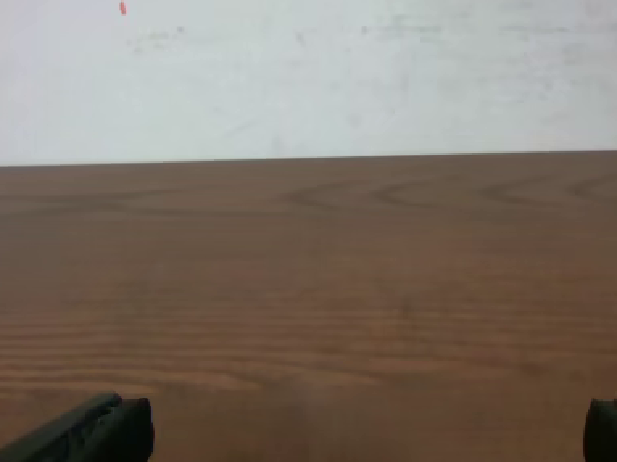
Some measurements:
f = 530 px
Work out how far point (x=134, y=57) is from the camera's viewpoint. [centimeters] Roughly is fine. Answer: The camera sees point (x=134, y=57) at a depth of 57 cm.
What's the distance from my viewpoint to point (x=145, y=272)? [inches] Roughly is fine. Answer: The depth of point (x=145, y=272) is 17 in.
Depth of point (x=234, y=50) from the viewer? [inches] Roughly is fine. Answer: Point (x=234, y=50) lies at roughly 22 in from the camera.
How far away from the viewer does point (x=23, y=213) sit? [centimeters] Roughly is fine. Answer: Point (x=23, y=213) appears at a camera distance of 54 cm.
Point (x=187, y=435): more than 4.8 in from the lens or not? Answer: yes
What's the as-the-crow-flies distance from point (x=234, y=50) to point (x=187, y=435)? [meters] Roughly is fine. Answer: From point (x=234, y=50) to point (x=187, y=435) it is 0.40 m.
